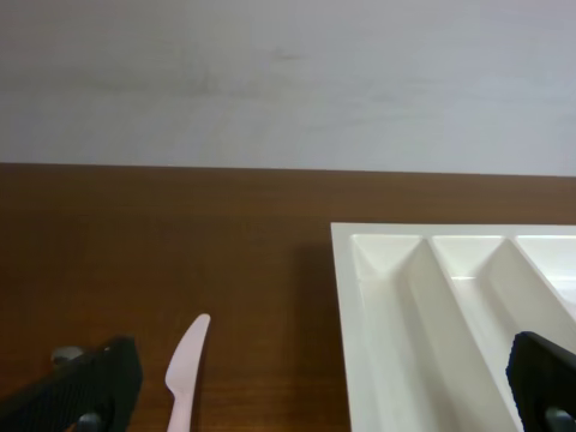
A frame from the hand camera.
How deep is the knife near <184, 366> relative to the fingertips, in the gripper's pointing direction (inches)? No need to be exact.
5 in.
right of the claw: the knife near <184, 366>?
No.
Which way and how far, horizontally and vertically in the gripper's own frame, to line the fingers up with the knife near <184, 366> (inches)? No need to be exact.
Left 4 in, then down 6 in.
